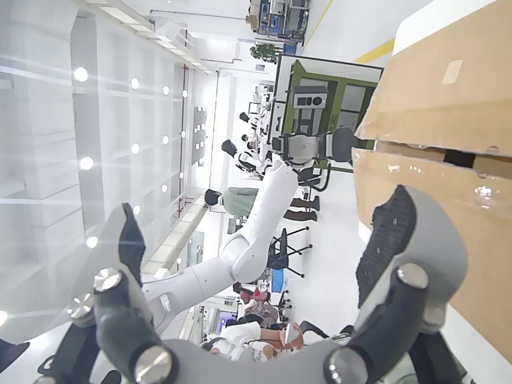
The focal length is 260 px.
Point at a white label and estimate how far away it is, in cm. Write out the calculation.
Position in the image: (453, 70)
Edges: (447, 84), (457, 59)
Size in the image = sqrt((457 - 447)^2 + (84 - 59)^2) = 27 px
Real size ≈ 2.1 cm
Depth = focal length * real size / size in the image = 260 * 2.1 / 27 = 20.2 cm
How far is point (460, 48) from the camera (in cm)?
19.9
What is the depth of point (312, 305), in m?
3.093
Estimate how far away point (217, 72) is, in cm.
694.2
